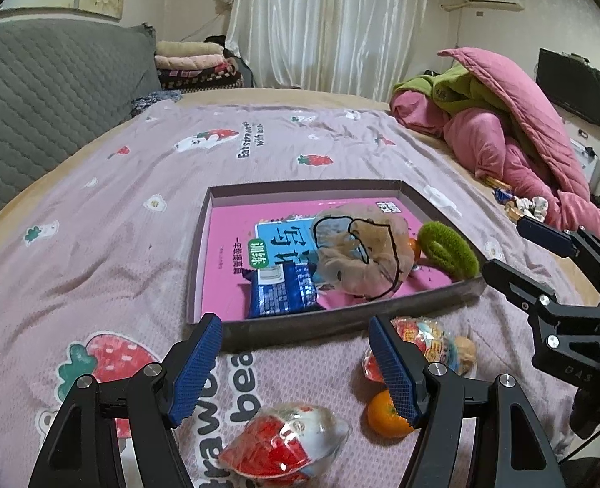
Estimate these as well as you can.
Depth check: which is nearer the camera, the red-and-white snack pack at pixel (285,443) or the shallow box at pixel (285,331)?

red-and-white snack pack

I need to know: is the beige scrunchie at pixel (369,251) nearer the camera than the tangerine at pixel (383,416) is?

No

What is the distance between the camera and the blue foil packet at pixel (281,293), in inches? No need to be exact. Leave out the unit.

8

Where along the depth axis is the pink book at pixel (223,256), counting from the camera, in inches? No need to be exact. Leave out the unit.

11

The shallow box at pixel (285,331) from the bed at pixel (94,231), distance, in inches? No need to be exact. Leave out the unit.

12

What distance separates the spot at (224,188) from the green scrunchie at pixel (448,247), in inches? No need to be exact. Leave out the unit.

11

